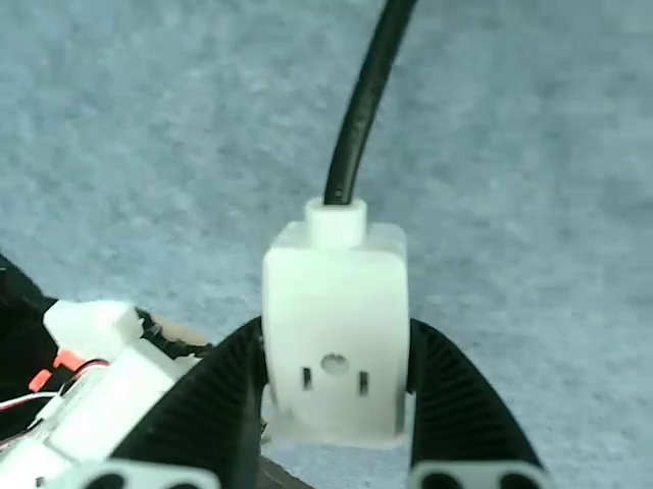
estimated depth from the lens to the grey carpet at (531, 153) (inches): 4
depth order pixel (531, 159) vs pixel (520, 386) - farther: pixel (520, 386)
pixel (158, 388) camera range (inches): 8
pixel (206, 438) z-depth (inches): 3
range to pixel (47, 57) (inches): 6
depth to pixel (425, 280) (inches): 6
